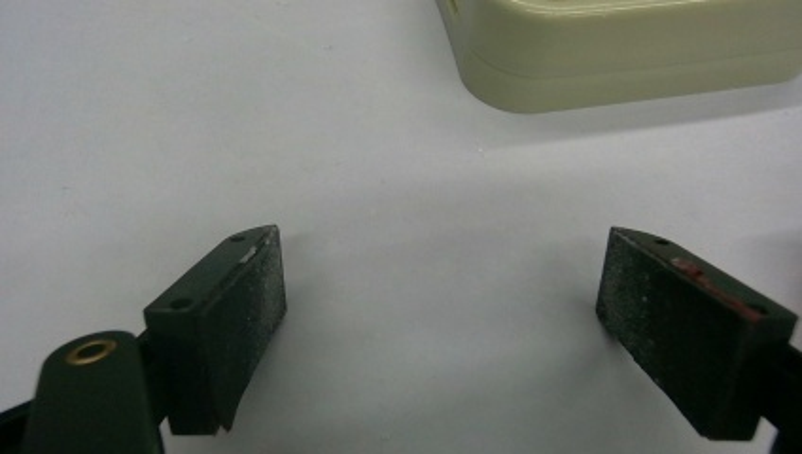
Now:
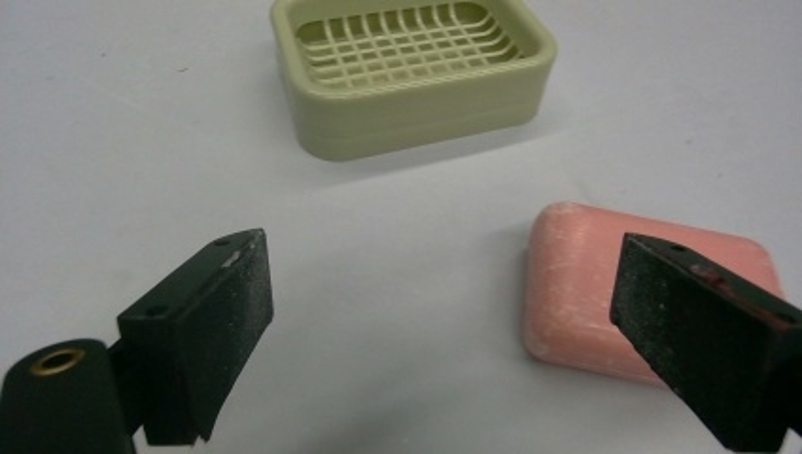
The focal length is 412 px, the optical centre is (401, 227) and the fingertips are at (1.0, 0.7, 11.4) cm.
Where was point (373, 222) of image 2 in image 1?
[571, 202]
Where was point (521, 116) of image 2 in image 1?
[785, 69]
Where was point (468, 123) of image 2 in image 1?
[709, 74]
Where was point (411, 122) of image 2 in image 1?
[637, 64]
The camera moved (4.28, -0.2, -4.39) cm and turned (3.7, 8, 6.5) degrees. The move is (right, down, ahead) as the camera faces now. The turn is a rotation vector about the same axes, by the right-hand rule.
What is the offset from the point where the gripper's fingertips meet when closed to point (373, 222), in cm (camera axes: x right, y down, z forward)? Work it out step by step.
In image 1: (571, 202)
Lens distortion: small
Without the rotation = (571, 202) rotated by (-3.7, -8, -6.5) degrees = (504, 214)
Shift in x = 504 - 373 = 131 px
Pixels from centre = 504 - 401 = 103 px
Depth = (focal length · move right - pixels from centre · move ahead) / shift = (412 · 4.28 - 103 · (-4.39)) / 131 = (1763.36 - (-452.17)) / 131 = 2215.53 / 131 = 16.9 cm
Right of the camera = (x - centre x) · depth / focal length = (373 - 401) · 16.9 / 412 = -1.1 cm
Down from the camera = (y - centre y) · depth / focal length = (222 - 227) · 16.9 / 412 = -0.2 cm
From the fingertips = (right, down, depth) - fingertips = (-1.1, -0.2, 16.9) - (1.0, 0.7, 11.4) = (-2.1, -0.9, 5.5) cm
Would the fingertips close on that exact spot? no
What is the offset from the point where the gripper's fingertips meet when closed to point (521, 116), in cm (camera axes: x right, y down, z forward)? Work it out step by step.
In image 1: (785, 69)
Lens distortion: small
Without the rotation = (785, 69) rotated by (-3.7, -8, -6.5) degrees = (667, 79)
Shift in x = 667 - 521 = 146 px
Pixels from centre = 667 - 401 = 266 px
Depth = (focal length · move right - pixels from centre · move ahead) / shift = (412 · 4.28 - 266 · (-4.39)) / 146 = (1763.36 - (-1167.74)) / 146 = 2931.1 / 146 = 20.1 cm
Right of the camera = (x - centre x) · depth / focal length = (521 - 401) · 20.1 / 412 = 5.9 cm
Down from the camera = (y - centre y) · depth / focal length = (116 - 227) · 20.1 / 412 = -5.4 cm
From the fingertips = (right, down, depth) - fingertips = (5.9, -5.4, 20.1) - (1.0, 0.7, 11.4) = (4.9, -6.1, 8.7) cm
Would the fingertips close on that exact spot? no
